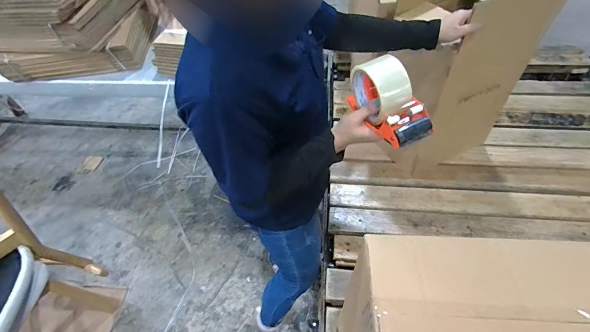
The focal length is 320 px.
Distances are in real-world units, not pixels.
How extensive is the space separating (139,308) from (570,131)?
1925 millimetres

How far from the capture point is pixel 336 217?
1003mm

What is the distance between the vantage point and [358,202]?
1.044 meters

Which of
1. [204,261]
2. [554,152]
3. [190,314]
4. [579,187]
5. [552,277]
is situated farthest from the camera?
[204,261]

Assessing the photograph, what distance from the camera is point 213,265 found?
5.083 feet

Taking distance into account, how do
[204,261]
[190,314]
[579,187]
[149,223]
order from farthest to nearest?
[149,223] → [204,261] → [190,314] → [579,187]

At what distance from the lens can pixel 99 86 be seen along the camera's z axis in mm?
2296

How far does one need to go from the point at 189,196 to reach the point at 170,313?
2.083ft

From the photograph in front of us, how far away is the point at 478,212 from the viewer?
100.4 cm

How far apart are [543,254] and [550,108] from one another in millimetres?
1138

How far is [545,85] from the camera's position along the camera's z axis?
134.6 cm

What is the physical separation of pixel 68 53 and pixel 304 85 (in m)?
1.287

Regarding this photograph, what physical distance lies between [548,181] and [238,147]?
3.517ft

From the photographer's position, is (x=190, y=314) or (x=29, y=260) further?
(x=190, y=314)

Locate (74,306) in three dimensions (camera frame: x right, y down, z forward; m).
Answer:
(-1.006, 0.640, 1.447)

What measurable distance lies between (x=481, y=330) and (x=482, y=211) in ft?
2.393

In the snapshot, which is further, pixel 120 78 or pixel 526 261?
pixel 120 78

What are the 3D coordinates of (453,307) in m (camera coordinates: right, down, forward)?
(0.197, 0.176, 0.393)

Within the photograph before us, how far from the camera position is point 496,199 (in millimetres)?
1015

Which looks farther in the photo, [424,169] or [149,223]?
[149,223]

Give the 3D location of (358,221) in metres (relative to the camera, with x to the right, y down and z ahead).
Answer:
(0.202, 0.174, 1.001)

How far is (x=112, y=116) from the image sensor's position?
242.5 cm

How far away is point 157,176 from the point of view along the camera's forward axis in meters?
1.919
